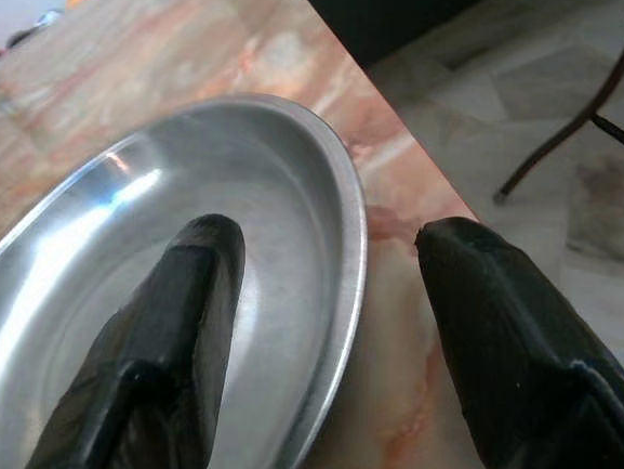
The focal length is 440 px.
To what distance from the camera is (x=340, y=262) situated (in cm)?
11.1

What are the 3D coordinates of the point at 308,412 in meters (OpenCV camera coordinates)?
(-0.001, 0.037, 0.090)

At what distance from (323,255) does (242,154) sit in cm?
6.4

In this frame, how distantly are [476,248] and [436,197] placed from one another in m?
0.052

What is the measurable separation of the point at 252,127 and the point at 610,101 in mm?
1096

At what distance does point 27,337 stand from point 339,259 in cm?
15.7

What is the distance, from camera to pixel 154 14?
1.453 ft

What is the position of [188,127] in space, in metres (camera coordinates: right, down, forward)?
(-0.052, -0.046, 0.182)

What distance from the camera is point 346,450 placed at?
0.327ft

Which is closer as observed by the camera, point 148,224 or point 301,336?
point 301,336

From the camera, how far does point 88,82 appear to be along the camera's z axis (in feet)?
1.359

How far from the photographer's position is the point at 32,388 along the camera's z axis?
0.550 ft

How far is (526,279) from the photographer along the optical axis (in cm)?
6.7

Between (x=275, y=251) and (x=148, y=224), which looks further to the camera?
(x=148, y=224)

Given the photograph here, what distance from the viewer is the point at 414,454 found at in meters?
0.092

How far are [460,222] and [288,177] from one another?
7.8cm

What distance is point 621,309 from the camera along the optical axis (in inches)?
31.11

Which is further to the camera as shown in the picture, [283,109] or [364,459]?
[283,109]

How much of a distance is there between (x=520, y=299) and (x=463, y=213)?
0.060m

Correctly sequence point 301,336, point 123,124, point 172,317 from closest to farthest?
point 172,317 < point 301,336 < point 123,124

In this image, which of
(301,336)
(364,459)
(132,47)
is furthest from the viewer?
(132,47)

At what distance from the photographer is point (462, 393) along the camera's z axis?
0.288ft

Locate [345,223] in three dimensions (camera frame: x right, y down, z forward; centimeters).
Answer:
(0.9, -0.3, 11.3)
